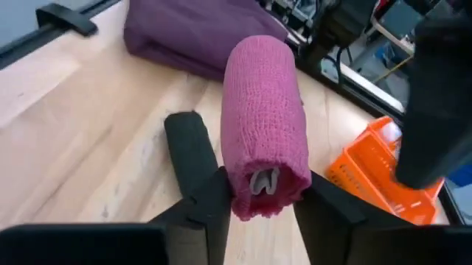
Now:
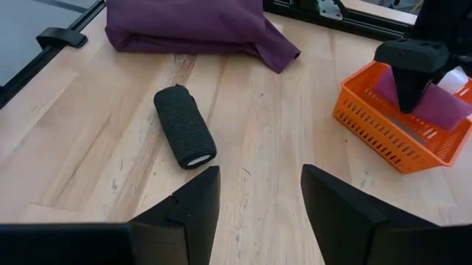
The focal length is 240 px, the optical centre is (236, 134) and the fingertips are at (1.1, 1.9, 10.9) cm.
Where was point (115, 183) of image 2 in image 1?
[106, 210]
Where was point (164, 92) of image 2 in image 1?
[179, 116]
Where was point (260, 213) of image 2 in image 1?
out of view
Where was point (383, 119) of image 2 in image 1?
[372, 189]
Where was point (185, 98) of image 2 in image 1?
[200, 128]
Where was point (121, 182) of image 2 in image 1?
[114, 210]
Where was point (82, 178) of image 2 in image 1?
[67, 196]
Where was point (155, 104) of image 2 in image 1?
[165, 126]
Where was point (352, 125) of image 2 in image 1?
[342, 187]
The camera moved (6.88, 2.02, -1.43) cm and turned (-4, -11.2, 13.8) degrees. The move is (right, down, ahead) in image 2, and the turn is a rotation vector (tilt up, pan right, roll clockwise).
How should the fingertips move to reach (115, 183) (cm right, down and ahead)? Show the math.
Same point in image 1: (106, 210)
Lens distortion: small
With the camera's turn undone = (106, 210) rotated by (4, 11.2, -13.8) degrees = (180, 208)
Shift in x = 180 - 115 = 65 px
Pixels from centre = 180 - 236 = -56 px
Depth = (focal length * move right - pixels from centre * move ahead) / shift = (240 * 6.88 - (-56) * (-1.43)) / 65 = (1651.2 - 80.08) / 65 = 1571.12 / 65 = 24.2 cm
Right of the camera = (x - centre x) * depth / focal length = (115 - 236) * 24.2 / 240 = -12.2 cm
Down from the camera = (y - centre y) * depth / focal length = (183 - 134) * 24.2 / 240 = 4.9 cm
From the fingertips = (right, down, depth) - fingertips = (-12.2, 4.9, 24.2) - (1.1, 1.9, 10.9) = (-13.3, 3.0, 13.3) cm
Would the fingertips close on that exact spot? no
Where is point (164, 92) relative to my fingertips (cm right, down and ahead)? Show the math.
Same point in image 1: (179, 116)
Lens distortion: small
With the camera's turn undone = (179, 116) rotated by (4, 11.2, -13.8) degrees = (222, 108)
Shift in x = 222 - 164 = 58 px
Pixels from centre = 222 - 236 = -14 px
Depth = (focal length * move right - pixels from centre * move ahead) / shift = (240 * 6.88 - (-14) * (-1.43)) / 58 = (1651.2 - 20.02) / 58 = 1631.18 / 58 = 28.1 cm
Right of the camera = (x - centre x) * depth / focal length = (164 - 236) * 28.1 / 240 = -8.4 cm
Down from the camera = (y - centre y) * depth / focal length = (92 - 134) * 28.1 / 240 = -4.9 cm
From the fingertips = (right, down, depth) - fingertips = (-8.4, -4.9, 28.1) - (1.1, 1.9, 10.9) = (-9.5, -6.8, 17.2) cm
Would the fingertips close on that exact spot? no
